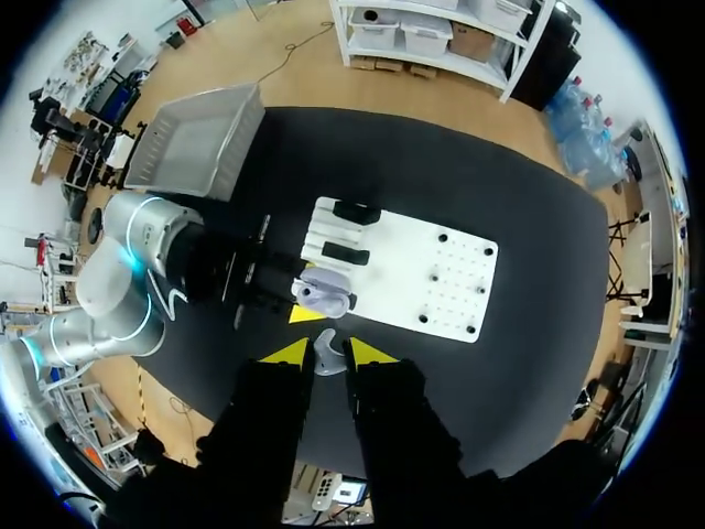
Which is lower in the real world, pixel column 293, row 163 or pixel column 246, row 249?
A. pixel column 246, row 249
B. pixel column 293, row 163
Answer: B
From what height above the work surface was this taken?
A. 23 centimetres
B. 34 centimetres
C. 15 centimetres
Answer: B
